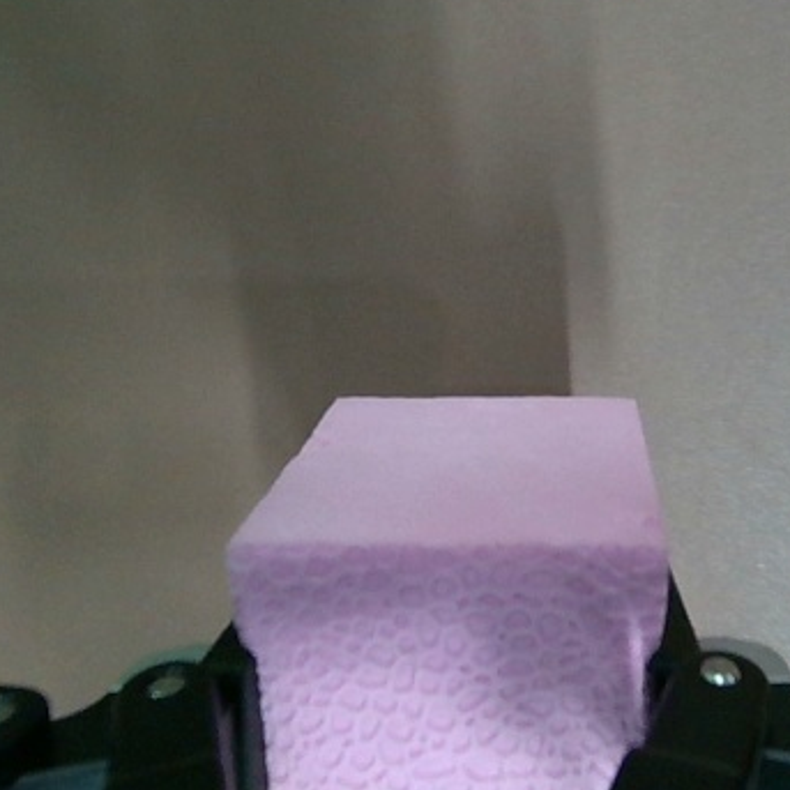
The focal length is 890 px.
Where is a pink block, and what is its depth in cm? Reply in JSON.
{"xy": [450, 570], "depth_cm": 11.5}
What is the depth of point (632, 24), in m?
0.21
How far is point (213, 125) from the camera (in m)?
0.21
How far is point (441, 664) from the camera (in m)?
0.12
